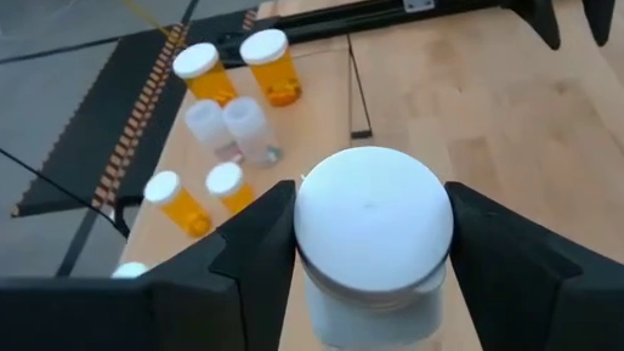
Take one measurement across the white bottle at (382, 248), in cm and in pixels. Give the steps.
True size ≈ 3.5 cm
Opposite edges: (299, 248), (448, 248)
Size in pixels = 448 - 299 = 149 px
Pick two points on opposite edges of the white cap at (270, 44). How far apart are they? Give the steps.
True size ≈ 4.7 cm
Opposite edges: (240, 54), (287, 39)
Size in pixels = sqrt((287 - 240)^2 + (54 - 39)^2) = 49 px
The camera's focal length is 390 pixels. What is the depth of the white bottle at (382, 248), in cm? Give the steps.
Depth = focal length * true size / size in pixels = 390 * 3.5 / 149 = 9.2 cm
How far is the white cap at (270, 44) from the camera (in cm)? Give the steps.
Depth = focal length * true size / size in pixels = 390 * 4.7 / 49 = 37.4 cm
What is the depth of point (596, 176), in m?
0.431
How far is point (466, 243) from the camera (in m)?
0.089
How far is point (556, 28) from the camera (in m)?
0.343
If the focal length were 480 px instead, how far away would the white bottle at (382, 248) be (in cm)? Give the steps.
Depth = focal length * true size / size in pixels = 480 * 3.5 / 149 = 11.3 cm
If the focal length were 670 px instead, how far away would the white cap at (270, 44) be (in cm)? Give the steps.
Depth = focal length * true size / size in pixels = 670 * 4.7 / 49 = 64.3 cm
